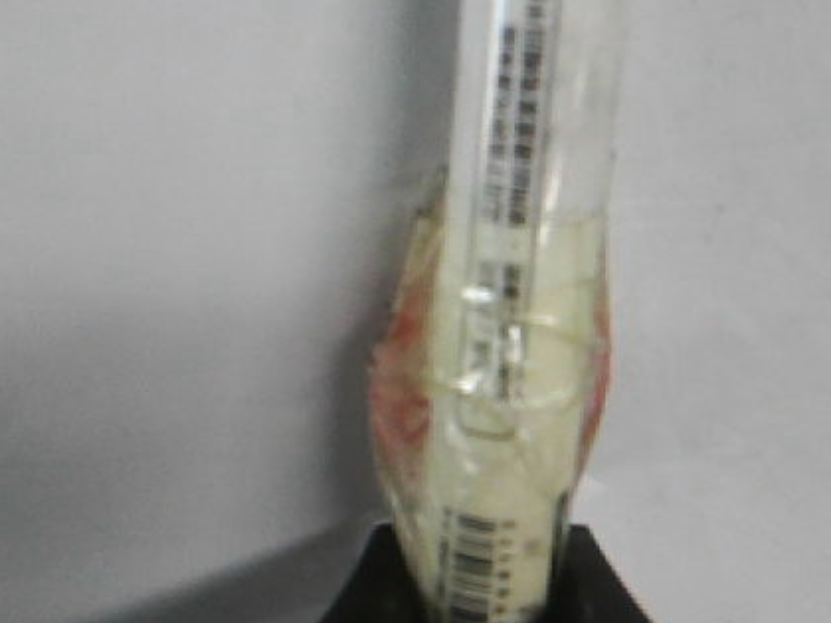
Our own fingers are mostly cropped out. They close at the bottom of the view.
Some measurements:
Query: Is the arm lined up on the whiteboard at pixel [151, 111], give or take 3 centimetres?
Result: No
